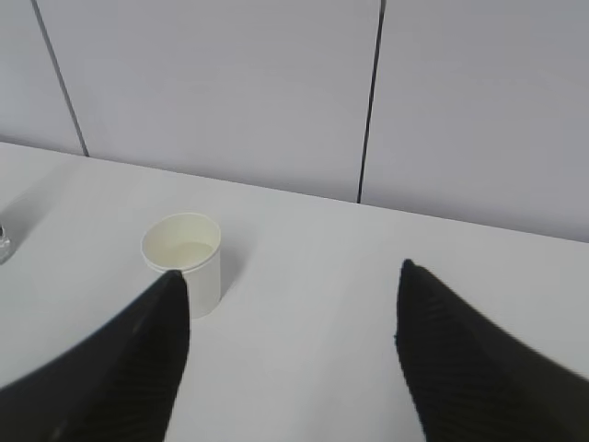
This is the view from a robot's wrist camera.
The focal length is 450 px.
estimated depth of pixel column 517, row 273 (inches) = 20
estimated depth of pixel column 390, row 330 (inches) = 18
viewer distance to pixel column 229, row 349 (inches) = 17
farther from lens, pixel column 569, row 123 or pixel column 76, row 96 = pixel column 76, row 96
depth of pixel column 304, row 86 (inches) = 20
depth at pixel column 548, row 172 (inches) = 20
